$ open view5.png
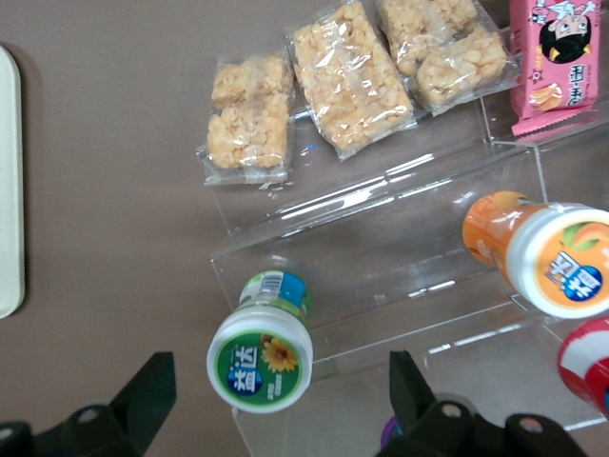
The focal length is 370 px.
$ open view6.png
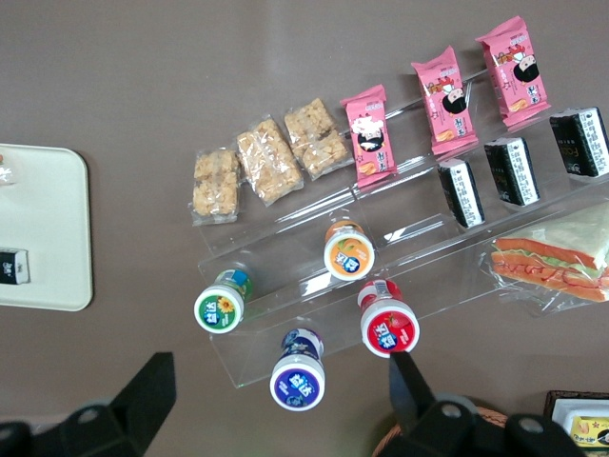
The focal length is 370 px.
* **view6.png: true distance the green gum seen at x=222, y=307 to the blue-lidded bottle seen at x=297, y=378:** 0.12 metres.
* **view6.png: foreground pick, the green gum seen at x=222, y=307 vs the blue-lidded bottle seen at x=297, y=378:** The blue-lidded bottle.
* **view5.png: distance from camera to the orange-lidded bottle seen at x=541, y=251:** 0.17 metres.
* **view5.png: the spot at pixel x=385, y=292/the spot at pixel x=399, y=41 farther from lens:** The spot at pixel x=385, y=292.
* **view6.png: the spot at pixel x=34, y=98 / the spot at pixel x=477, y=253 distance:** 0.72 metres.
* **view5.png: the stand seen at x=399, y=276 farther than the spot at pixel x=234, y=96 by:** 0.06 metres.
